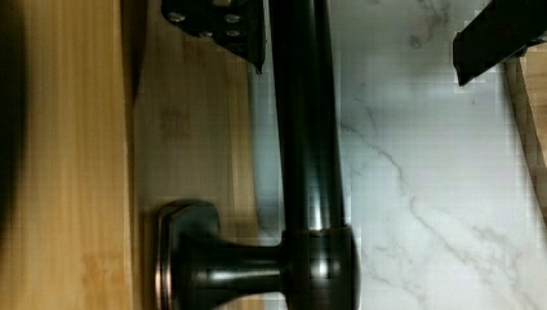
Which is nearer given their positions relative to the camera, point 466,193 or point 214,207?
point 214,207

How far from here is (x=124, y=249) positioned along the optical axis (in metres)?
0.104

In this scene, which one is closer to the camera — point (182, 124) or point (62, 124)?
point (62, 124)

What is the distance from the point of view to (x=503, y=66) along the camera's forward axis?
0.206 metres

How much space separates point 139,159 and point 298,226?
5.6 centimetres

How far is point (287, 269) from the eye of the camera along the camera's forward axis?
13.5 centimetres

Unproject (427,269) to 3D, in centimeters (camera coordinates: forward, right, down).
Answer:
(21.0, 7.8, 6.2)

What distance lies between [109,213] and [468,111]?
0.595 feet

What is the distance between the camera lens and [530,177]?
201 mm

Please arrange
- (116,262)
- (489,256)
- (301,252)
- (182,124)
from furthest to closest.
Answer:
(489,256)
(182,124)
(301,252)
(116,262)

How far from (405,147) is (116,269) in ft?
0.525

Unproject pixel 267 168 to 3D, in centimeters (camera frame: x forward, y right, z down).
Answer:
(22.9, -0.7, 1.0)

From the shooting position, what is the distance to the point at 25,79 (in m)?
0.111

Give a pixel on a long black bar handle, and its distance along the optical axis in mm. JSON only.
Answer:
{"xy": [308, 129], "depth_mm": 137}

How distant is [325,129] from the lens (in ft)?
0.453

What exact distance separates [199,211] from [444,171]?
0.436ft

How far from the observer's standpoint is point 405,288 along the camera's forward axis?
0.212 meters

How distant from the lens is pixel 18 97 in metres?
0.111
